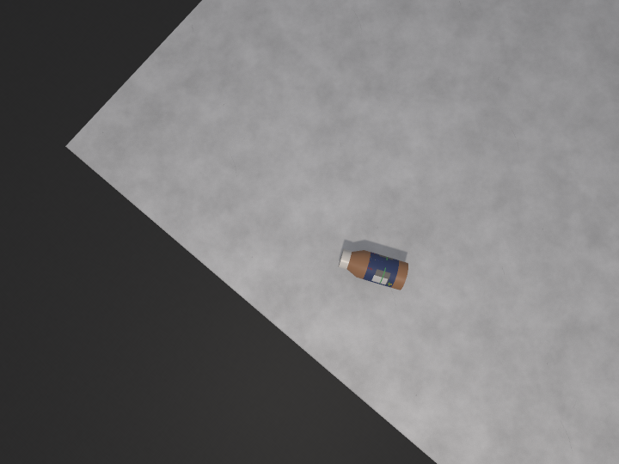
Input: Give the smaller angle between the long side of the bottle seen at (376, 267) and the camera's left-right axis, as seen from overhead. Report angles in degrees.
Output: 17°.
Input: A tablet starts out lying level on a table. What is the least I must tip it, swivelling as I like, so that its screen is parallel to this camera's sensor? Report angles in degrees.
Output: 8°.
